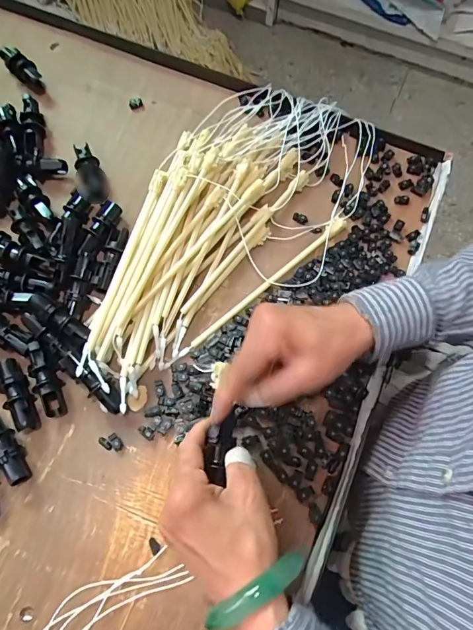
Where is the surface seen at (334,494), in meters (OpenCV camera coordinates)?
(0.082, 0.150, 0.346)

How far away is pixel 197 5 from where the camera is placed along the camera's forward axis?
1216mm

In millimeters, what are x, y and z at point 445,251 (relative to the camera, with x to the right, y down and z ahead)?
(587, -177, 1160)

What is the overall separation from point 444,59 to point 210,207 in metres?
1.29

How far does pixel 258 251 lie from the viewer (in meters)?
0.42

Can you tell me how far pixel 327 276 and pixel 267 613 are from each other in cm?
28.1

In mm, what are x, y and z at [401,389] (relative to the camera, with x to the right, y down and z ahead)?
(169, 76, 423)

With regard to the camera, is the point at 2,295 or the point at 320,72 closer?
the point at 2,295

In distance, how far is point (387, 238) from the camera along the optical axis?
42.6cm

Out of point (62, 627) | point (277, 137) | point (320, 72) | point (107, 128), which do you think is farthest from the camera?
point (320, 72)

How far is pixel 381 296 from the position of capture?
304 mm

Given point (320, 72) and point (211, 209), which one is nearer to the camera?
point (211, 209)

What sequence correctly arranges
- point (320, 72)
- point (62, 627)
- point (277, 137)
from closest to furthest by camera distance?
point (62, 627)
point (277, 137)
point (320, 72)

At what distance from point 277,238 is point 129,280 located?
15.4cm

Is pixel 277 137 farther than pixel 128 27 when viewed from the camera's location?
No

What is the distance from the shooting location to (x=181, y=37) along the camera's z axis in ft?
3.44

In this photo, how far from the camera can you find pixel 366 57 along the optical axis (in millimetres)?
1351

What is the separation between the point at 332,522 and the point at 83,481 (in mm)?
212

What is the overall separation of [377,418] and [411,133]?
1190 mm

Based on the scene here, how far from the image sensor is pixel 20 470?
33.8cm

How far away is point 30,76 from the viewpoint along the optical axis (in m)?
0.47

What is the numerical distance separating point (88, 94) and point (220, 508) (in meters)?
0.47

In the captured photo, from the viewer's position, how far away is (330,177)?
17.65 inches
